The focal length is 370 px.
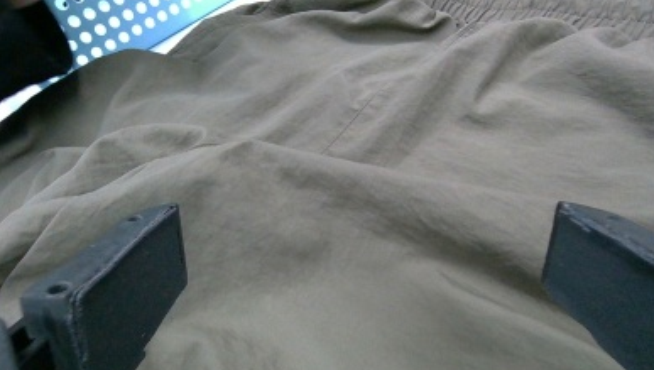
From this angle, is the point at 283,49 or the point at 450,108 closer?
the point at 450,108

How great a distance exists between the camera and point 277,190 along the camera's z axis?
17.6cm

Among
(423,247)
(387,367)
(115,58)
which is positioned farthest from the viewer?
(115,58)

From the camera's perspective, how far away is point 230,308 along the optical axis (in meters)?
0.168

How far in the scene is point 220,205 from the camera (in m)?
0.167

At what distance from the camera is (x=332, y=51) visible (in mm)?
302

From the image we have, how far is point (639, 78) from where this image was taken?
0.678ft

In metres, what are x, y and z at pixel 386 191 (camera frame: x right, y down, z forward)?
(0.030, 0.003, 0.186)

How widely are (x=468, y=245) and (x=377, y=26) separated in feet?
0.697

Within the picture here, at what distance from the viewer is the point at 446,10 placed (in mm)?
306

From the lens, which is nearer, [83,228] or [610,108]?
[83,228]

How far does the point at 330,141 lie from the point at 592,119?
0.144 m

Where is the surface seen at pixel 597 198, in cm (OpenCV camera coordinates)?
(12.2, 0.6, 16.4)

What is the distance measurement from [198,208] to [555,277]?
135 mm

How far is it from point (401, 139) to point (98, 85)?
0.844 ft

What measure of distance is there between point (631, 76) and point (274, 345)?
0.792ft

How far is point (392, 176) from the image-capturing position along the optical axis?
7.42 inches

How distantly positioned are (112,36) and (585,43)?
0.401 m

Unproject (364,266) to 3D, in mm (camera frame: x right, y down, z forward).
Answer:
(17, 37, 167)

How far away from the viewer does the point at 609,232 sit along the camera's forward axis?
6.9 centimetres

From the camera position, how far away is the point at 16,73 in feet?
0.906

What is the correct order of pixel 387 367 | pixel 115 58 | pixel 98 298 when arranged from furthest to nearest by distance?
pixel 115 58 → pixel 387 367 → pixel 98 298

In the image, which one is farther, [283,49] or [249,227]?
[283,49]
